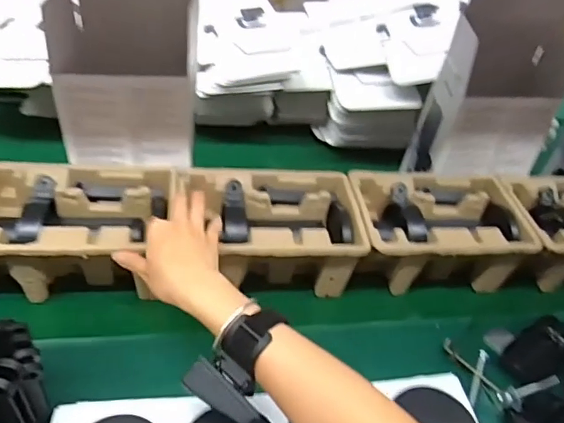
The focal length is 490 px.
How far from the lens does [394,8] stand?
1.026m

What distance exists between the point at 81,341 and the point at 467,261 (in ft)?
1.654

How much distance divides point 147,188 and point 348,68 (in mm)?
474

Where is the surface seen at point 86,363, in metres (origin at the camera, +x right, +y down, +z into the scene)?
(-0.232, 0.180, 0.586)

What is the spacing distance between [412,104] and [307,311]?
1.285 feet

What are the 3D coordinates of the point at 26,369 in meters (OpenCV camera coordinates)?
(-0.205, 0.127, 0.395)

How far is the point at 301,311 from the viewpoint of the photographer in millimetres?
688

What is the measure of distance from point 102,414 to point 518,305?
53.3 centimetres

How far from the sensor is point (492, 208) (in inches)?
26.52

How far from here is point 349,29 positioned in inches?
39.47

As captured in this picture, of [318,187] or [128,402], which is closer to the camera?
[128,402]

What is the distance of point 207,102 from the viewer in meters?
0.847

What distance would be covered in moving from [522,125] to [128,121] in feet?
1.647

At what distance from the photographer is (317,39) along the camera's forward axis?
991 mm

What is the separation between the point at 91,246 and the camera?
52.7 centimetres

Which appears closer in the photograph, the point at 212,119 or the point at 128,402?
the point at 128,402

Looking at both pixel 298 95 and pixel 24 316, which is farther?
pixel 298 95

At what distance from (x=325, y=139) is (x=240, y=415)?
22.92 inches

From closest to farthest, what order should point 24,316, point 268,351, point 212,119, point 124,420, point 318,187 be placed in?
point 268,351 → point 124,420 → point 24,316 → point 318,187 → point 212,119

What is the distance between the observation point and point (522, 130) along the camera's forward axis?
2.138ft

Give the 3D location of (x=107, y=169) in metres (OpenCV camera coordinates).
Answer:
(-0.217, -0.052, 0.613)

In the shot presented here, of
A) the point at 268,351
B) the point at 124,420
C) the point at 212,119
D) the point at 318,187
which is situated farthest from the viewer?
the point at 212,119

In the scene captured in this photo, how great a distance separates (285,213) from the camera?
65.1cm
